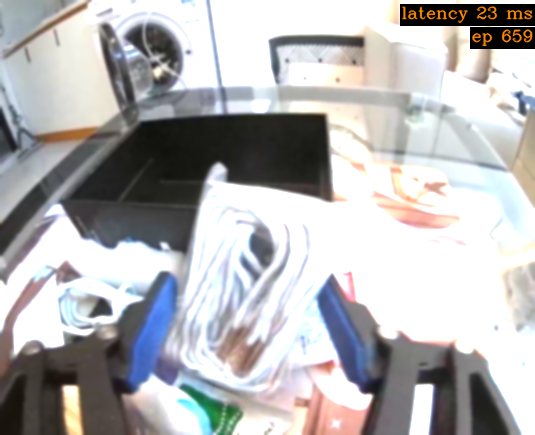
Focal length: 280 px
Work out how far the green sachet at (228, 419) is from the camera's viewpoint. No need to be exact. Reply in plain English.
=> The z-distance from the camera to the green sachet at (228, 419) is 11 cm.
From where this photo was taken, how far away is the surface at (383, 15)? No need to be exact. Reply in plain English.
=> In this image, the depth of the surface at (383, 15) is roughly 110 cm.
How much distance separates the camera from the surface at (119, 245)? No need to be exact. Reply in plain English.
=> The surface at (119, 245) sits 16 cm from the camera.
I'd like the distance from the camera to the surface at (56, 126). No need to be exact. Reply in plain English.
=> The scene depth at the surface at (56, 126) is 151 cm.
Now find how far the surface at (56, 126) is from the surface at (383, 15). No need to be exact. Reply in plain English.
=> The surface at (383, 15) and the surface at (56, 126) sit about 225 cm from each other.
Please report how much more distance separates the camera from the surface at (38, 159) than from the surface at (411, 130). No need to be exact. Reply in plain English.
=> The distance from the camera to the surface at (38, 159) exceeds that to the surface at (411, 130) by 108 cm.
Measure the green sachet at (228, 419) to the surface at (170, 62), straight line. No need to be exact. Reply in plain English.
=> The Euclidean distance from the green sachet at (228, 419) to the surface at (170, 62) measures 125 cm.
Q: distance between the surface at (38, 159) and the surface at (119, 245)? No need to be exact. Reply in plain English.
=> The estimated distance from the surface at (119, 245) to the surface at (38, 159) is 206 cm.
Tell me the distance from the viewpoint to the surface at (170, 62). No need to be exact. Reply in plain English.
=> The camera sees the surface at (170, 62) at a depth of 101 cm.
